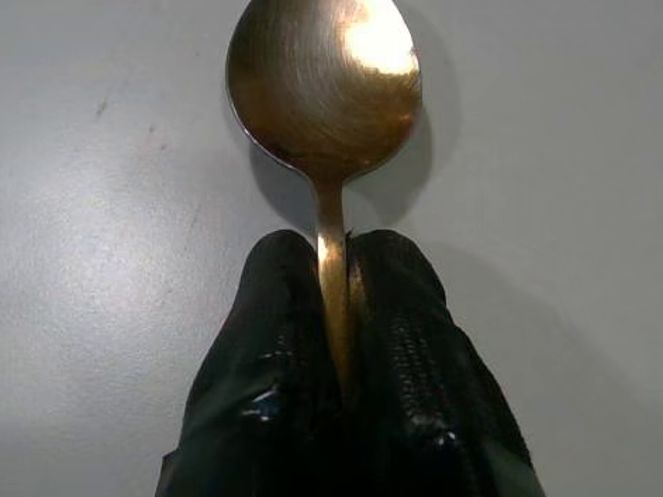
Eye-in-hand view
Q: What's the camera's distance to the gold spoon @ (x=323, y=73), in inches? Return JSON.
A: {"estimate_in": 4.3}
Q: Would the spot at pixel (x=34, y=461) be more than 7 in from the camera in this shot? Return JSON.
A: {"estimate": false}
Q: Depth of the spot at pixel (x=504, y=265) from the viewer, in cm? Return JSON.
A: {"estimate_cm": 11.8}
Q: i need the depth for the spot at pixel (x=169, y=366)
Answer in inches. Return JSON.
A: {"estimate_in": 4.2}
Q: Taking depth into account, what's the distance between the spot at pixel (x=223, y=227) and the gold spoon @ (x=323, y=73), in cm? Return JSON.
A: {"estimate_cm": 3.6}
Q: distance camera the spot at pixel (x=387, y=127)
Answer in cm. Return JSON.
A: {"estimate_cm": 10.9}
